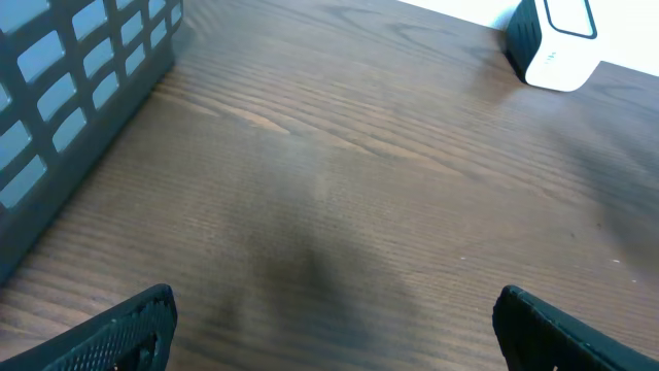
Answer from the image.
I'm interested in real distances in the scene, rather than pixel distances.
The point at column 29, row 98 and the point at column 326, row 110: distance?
0.212 m
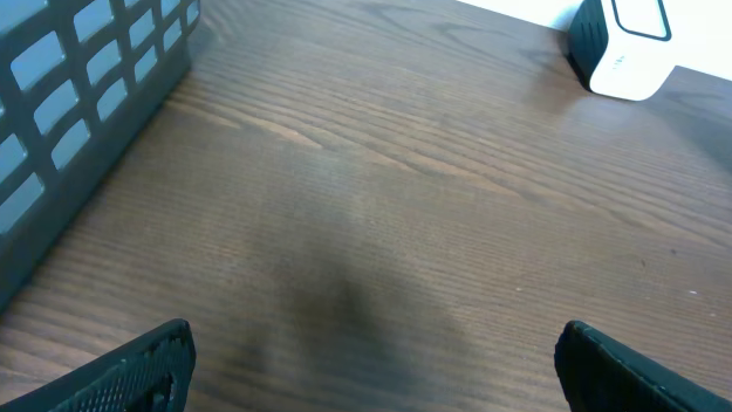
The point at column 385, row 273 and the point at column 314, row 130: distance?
0.128 m
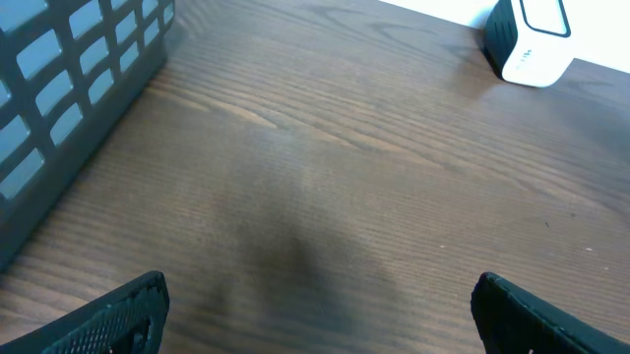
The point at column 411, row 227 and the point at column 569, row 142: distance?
0.266 m
